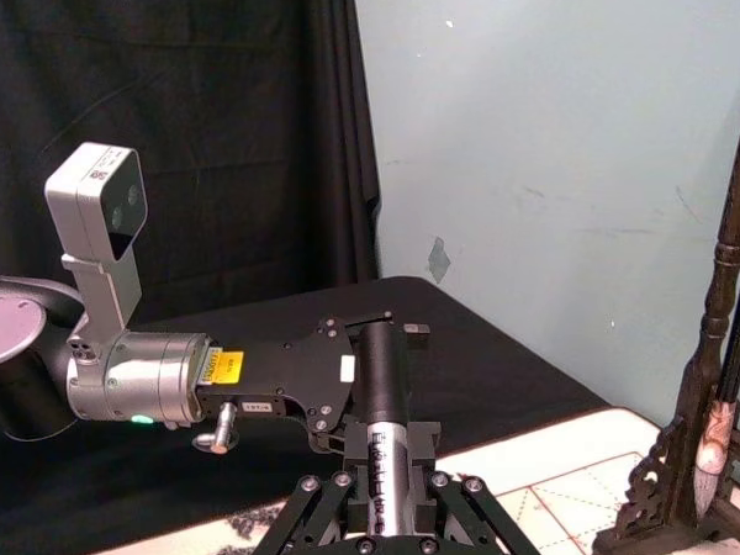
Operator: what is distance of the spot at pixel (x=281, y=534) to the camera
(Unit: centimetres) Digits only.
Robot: 12.2
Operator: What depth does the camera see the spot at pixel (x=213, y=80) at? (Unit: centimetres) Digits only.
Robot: 78.3
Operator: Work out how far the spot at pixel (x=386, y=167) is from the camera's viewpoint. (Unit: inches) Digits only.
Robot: 34.9
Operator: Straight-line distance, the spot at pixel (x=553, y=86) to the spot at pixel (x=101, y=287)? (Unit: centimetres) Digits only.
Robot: 43.6
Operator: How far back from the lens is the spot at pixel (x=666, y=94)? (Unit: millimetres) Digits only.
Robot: 370
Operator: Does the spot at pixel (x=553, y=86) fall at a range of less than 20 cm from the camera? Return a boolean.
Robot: False
